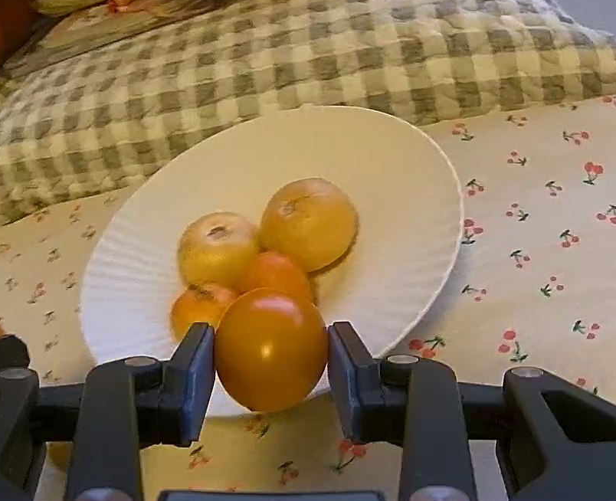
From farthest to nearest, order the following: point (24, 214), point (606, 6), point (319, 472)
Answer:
point (606, 6) → point (24, 214) → point (319, 472)

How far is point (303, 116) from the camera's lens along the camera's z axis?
0.356 meters

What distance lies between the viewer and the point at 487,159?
344 mm

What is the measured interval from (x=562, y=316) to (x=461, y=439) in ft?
0.701

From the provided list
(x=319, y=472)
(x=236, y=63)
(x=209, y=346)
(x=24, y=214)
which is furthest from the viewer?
(x=24, y=214)

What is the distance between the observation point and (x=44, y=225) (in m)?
0.443

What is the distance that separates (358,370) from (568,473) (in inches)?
2.10

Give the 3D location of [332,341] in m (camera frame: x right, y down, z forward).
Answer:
(0.006, 0.021, 0.132)

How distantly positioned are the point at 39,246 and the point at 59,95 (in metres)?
0.139

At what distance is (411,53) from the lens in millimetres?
369

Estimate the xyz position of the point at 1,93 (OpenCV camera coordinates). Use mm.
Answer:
(-365, -183, 592)

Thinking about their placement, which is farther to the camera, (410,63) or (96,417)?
(410,63)

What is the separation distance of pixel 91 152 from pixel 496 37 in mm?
320

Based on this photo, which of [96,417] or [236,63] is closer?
[96,417]

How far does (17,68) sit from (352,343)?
0.546 meters

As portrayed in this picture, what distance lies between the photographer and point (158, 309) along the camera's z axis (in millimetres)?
311

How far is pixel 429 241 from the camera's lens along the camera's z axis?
0.268 metres

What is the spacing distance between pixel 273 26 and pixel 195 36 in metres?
0.078

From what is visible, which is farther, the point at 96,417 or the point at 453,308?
the point at 453,308

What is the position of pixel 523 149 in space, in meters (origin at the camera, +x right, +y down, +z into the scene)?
(0.136, -0.061, 0.337)

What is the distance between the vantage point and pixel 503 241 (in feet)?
0.997

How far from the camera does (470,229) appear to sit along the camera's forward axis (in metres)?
0.316

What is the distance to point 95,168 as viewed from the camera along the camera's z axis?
43.5 centimetres
